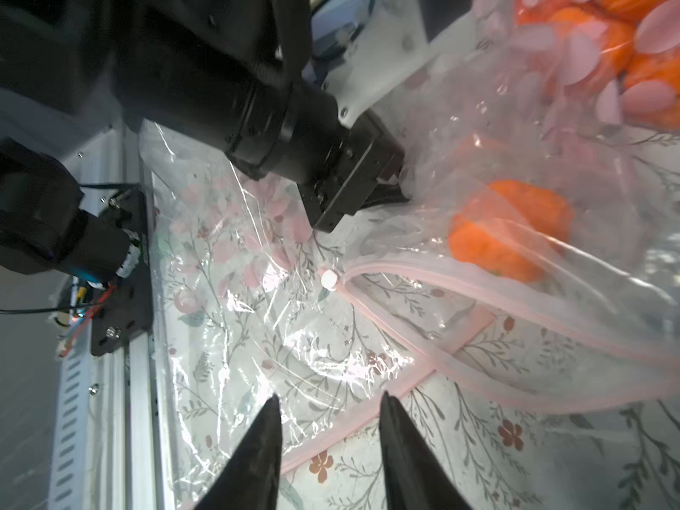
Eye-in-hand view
Estimate how much forward motion is left before the fingertips draw level with the pink zip strip seen at (335, 435). A rough figure will do. -> The pink zip strip seen at (335, 435): 6 centimeters.
To point directly at the pink zip strip seen at (335, 435), which way does the arm need to shift in the wrist camera view, upward or downward? -> Should be down.
